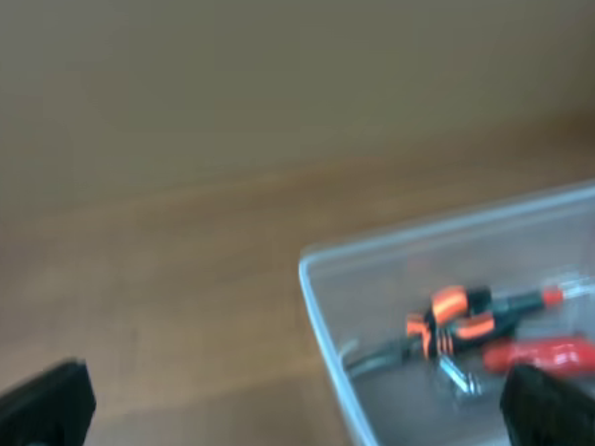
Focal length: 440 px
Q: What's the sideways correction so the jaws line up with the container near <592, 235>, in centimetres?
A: 28.2 cm to the right.
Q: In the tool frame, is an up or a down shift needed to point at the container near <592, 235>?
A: Down.
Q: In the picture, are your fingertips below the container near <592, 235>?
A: Yes.
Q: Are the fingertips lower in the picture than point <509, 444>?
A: No.
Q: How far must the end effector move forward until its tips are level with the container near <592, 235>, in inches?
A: About 11.9 in.
